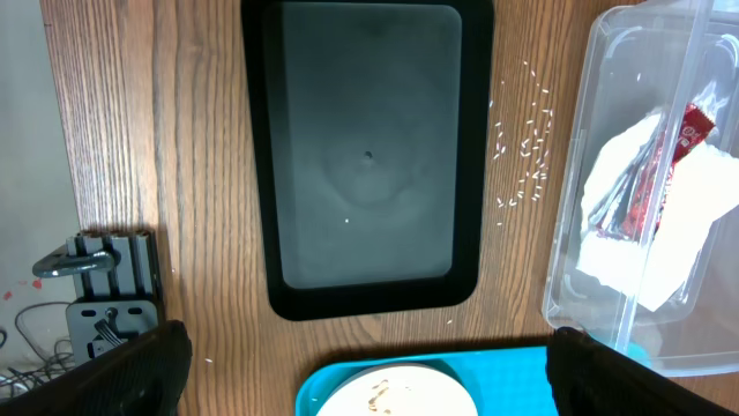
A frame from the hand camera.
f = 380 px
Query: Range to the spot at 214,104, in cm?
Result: about 30.4 centimeters
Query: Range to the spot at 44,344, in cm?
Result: about 102.0 centimeters
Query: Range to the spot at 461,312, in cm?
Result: about 39.5 centimeters
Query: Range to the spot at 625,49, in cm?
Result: about 34.3 centimeters
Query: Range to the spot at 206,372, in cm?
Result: about 36.3 centimeters
